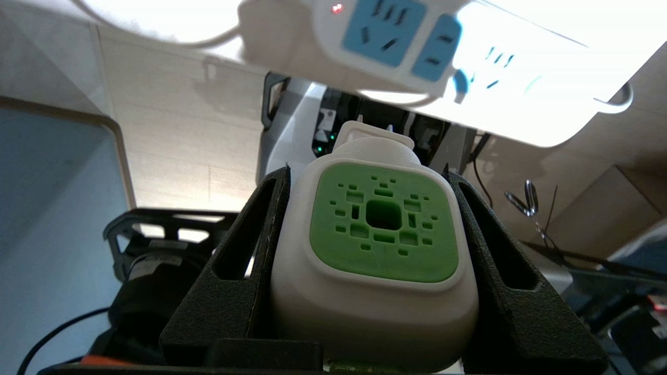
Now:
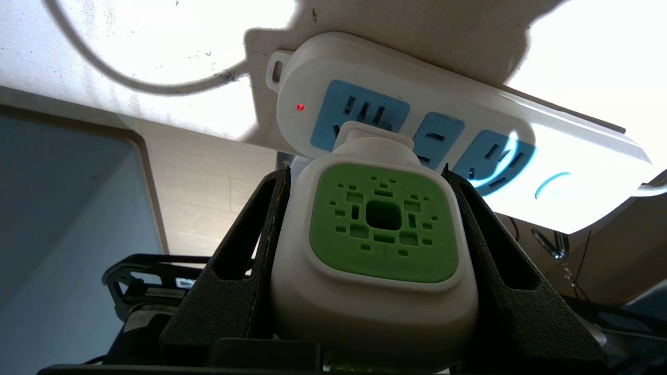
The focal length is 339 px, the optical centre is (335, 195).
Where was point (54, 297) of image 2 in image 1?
[26, 285]
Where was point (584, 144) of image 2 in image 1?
[561, 48]
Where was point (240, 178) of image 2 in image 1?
[220, 166]
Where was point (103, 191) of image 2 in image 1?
[78, 177]
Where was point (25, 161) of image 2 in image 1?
out of view
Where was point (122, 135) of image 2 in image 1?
[97, 121]
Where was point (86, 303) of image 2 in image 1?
[59, 294]
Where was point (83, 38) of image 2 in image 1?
out of view
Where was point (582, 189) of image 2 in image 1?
[558, 93]
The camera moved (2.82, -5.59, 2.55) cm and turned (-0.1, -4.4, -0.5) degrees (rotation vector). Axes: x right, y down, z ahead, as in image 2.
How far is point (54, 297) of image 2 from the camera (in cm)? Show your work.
In image 1: (26, 285)
Lens distortion: small
With the camera's turn undone = (26, 285) rotated by (0.1, 4.4, 0.5) degrees = (70, 276)
Parallax in y = 276 - 297 = -21 px
Pixels from centre = 276 - 195 = 81 px
Depth = (focal length · move down - pixels from centre · move ahead) / parallax = (339 · (-5.59) - 81 · 2.55) / (-21) = (-1895.01 - 206.55) / (-21) = -2101.56 / (-21) = 100.1 cm
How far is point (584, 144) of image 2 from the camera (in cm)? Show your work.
In image 1: (561, 48)
Lens distortion: small
With the camera's turn undone = (561, 48) rotated by (0.1, 4.4, 0.5) degrees = (602, 41)
Parallax in y = 41 - 144 = -103 px
Pixels from centre = 41 - 195 = -154 px
Depth = (focal length · move down - pixels from centre · move ahead) / parallax = (339 · (-5.59) - (-154) · 2.55) / (-103) = (-1895.01 - (-392.7)) / (-103) = -1502.31 / (-103) = 14.6 cm
